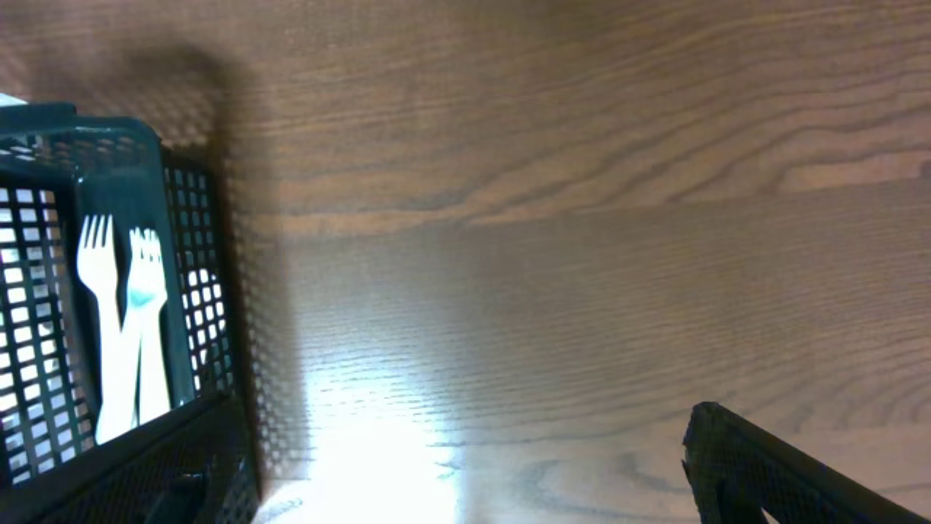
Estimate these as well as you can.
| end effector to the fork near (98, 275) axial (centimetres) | 22.1 |
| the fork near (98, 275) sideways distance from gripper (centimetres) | left by 25.7 |
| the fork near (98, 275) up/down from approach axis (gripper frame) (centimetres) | down by 7.5 |
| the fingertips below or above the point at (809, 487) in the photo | above |
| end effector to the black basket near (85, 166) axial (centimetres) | 23.7 |
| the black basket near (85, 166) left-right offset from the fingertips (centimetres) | left by 25.4 |
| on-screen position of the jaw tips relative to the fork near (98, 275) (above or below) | below |
